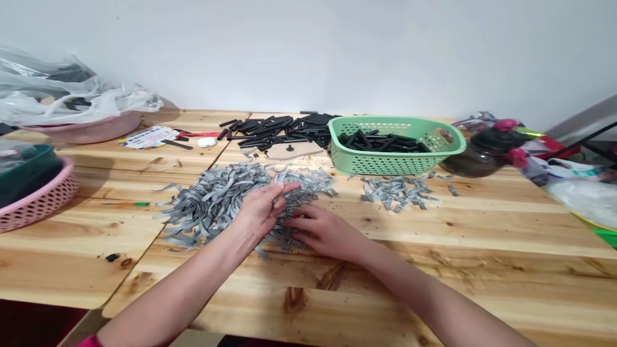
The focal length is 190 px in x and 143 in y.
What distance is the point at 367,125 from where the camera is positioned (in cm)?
51.9

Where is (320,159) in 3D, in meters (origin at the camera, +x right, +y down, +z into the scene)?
(0.031, -0.053, 0.524)

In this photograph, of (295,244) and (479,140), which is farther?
(479,140)

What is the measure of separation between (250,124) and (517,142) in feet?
2.26

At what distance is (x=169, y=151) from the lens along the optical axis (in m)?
0.52

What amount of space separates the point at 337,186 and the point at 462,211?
0.840 ft

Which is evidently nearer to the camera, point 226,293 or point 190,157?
point 226,293

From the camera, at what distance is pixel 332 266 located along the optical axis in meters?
0.32

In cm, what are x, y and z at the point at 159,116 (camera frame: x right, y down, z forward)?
(-59.8, -30.3, 69.2)

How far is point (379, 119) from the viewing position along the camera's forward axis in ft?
1.62

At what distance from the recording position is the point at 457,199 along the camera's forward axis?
442mm

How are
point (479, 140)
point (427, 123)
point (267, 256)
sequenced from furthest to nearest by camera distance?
point (427, 123) > point (479, 140) > point (267, 256)

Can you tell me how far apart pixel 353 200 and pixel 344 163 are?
11.1cm

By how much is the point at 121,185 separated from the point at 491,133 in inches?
33.08

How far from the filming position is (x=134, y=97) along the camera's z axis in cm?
51.4

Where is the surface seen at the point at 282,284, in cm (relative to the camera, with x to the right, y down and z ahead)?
(-3.9, 21.8, 29.6)

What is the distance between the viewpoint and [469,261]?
0.34 m

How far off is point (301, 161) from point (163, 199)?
1.110 feet

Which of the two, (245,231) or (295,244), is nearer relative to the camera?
(245,231)

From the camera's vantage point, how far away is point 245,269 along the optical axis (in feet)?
1.01

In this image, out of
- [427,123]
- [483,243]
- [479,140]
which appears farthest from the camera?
[427,123]

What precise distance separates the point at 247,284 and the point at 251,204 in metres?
0.15

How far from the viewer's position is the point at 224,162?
49.3 centimetres
